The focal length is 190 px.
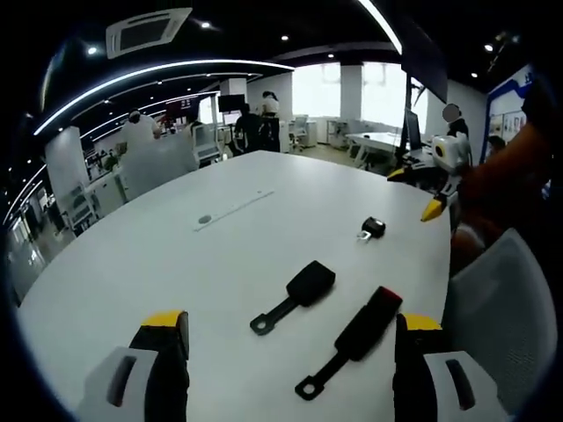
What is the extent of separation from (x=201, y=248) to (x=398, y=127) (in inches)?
176.13

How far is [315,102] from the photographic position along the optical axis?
436.5 centimetres

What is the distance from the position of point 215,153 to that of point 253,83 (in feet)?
16.656

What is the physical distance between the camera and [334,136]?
4.228 meters

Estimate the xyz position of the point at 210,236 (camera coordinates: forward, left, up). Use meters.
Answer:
(0.436, 0.199, -0.031)

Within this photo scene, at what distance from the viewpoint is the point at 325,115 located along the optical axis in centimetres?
438.2

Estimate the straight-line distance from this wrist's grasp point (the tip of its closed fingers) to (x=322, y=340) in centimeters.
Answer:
16.4

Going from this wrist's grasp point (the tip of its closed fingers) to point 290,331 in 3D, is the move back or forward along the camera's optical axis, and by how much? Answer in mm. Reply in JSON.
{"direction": "forward", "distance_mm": 128}

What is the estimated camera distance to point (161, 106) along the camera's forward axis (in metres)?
4.629

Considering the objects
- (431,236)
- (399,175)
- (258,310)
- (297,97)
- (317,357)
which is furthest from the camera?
(297,97)

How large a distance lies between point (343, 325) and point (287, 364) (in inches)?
4.04

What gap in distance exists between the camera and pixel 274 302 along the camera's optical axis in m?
0.287

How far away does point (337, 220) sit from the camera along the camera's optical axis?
47.2cm

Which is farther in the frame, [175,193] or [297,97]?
[297,97]

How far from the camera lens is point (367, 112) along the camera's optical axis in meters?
3.621

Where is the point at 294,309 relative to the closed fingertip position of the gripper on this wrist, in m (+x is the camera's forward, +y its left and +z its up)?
(0.160, -0.003, -0.078)

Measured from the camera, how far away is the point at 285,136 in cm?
381.5

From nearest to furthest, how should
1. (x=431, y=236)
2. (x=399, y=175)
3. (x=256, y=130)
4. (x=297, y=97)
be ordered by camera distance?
(x=399, y=175), (x=431, y=236), (x=256, y=130), (x=297, y=97)

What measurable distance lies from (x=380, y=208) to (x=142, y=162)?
1.190m

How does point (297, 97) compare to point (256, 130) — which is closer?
point (256, 130)

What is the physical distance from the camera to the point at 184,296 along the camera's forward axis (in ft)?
0.944

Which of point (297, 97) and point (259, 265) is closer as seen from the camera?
point (259, 265)

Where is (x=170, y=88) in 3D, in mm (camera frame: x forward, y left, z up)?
(4172, 4187, 4730)

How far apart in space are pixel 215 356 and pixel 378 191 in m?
0.674

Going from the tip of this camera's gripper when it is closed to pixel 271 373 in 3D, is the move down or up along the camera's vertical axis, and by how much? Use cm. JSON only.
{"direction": "down", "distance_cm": 14.2}

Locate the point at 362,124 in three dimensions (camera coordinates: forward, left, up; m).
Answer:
(3.607, -1.666, 2.281)

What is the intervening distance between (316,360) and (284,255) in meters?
0.217
